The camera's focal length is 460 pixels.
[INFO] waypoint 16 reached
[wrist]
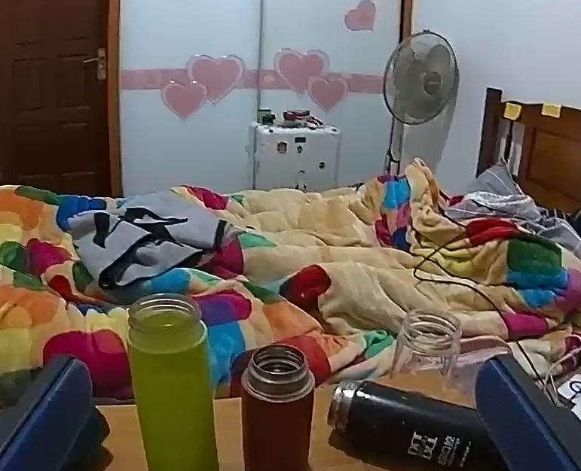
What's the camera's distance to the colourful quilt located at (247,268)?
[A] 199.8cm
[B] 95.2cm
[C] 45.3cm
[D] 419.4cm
B
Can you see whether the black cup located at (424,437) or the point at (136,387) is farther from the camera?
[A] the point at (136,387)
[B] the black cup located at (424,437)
B
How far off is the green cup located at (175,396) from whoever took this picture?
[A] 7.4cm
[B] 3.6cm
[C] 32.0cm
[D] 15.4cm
C
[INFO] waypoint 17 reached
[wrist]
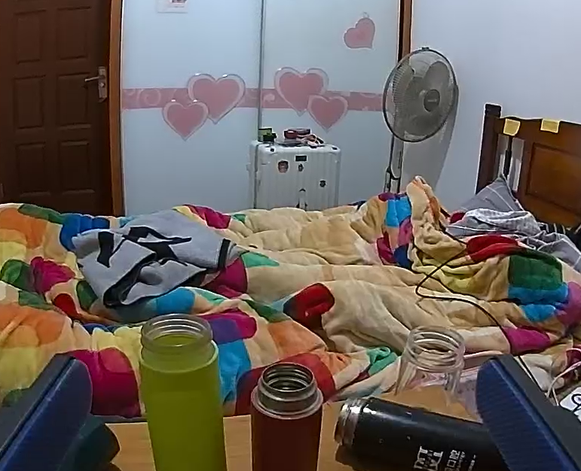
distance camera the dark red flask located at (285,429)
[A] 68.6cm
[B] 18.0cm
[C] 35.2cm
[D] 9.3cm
C
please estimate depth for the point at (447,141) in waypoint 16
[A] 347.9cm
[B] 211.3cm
B
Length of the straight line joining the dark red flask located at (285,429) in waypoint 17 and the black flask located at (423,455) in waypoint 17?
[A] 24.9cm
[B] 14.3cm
B
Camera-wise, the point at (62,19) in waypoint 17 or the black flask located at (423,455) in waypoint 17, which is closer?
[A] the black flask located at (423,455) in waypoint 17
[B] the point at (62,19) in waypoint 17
A
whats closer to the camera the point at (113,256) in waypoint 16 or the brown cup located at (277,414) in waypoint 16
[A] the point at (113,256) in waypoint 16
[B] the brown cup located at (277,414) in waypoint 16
B
